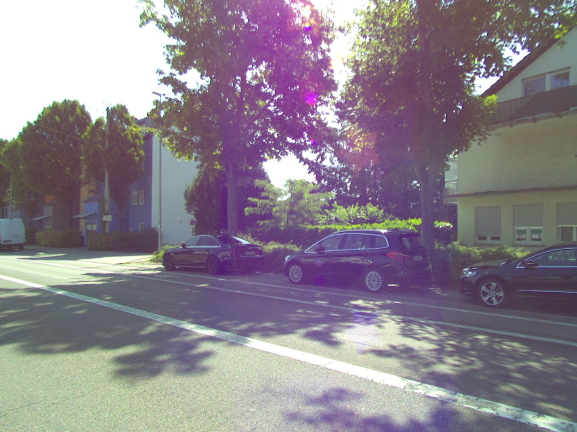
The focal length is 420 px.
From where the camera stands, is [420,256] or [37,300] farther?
[420,256]

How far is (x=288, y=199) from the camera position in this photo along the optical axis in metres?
24.2

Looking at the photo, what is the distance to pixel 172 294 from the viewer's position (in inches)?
401

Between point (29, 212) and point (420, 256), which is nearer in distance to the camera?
point (420, 256)

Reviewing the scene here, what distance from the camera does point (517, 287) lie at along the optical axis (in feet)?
27.4

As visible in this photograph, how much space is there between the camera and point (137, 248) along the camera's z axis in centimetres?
3390

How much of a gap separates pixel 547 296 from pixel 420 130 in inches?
234

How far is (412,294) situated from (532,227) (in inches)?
396

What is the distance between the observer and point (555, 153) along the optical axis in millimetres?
16822

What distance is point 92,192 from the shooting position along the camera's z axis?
136 feet

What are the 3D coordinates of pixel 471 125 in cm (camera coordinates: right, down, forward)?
(519, -251, 1171)

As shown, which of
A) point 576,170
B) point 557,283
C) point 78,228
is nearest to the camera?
point 557,283

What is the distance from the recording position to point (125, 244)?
33224mm

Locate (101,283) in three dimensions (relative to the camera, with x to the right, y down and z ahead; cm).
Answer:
(-526, 187, 1227)

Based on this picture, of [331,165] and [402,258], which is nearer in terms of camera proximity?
[402,258]

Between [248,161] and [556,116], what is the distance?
1367 cm

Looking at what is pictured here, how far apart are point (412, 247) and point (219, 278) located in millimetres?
6947

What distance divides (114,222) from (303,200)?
850 inches

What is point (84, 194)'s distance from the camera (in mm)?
45205

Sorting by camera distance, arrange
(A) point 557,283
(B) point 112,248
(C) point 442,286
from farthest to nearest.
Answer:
(B) point 112,248
(C) point 442,286
(A) point 557,283

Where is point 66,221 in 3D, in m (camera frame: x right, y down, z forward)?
(-23.02, 0.62, 45.33)

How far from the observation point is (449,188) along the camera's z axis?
2206 cm

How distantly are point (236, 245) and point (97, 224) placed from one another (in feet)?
82.8
